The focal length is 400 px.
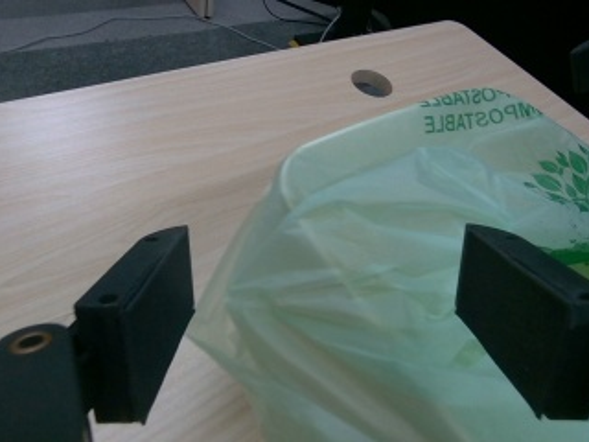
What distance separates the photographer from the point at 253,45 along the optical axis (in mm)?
1591

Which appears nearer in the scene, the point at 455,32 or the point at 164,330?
the point at 164,330

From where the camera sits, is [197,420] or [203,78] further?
[203,78]

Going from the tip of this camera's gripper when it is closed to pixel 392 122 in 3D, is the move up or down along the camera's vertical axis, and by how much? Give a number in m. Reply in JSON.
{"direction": "up", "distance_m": 0.052}

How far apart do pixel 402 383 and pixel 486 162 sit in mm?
120

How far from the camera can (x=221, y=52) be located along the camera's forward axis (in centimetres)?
152.2

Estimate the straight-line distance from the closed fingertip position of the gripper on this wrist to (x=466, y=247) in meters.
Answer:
0.037

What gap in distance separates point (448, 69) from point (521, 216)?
0.409 metres

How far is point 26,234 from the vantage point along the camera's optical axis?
26.6 cm

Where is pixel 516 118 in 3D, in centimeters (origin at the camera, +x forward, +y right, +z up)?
(20.7, 11.6, 5.3)

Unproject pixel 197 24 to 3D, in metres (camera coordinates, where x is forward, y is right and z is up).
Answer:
(1.595, -0.388, 0.787)

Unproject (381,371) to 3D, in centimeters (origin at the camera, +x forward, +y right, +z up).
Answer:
(11.6, 2.6, -4.4)

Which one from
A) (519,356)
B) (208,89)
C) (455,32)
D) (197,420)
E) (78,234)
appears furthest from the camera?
(455,32)

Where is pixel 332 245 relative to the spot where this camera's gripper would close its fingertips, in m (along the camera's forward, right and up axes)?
(0.018, 0.003, -0.001)

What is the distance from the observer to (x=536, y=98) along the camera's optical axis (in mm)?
515

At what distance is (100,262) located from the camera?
0.265 meters

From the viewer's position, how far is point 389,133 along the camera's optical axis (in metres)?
0.178

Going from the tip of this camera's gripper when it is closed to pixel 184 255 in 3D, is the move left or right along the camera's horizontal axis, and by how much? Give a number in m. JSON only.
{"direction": "left", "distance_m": 0.035}

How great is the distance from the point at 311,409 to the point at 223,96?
0.331 metres

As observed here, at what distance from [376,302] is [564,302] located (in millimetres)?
62

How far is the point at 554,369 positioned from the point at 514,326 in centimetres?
1.1

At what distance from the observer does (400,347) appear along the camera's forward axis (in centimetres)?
11.6

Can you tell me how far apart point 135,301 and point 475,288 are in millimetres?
72

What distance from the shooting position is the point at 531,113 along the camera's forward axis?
0.680 feet

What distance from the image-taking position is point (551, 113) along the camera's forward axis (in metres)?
0.502

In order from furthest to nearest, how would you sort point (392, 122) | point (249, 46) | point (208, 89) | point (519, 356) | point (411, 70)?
point (249, 46)
point (411, 70)
point (208, 89)
point (392, 122)
point (519, 356)

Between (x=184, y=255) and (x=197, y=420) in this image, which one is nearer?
(x=184, y=255)
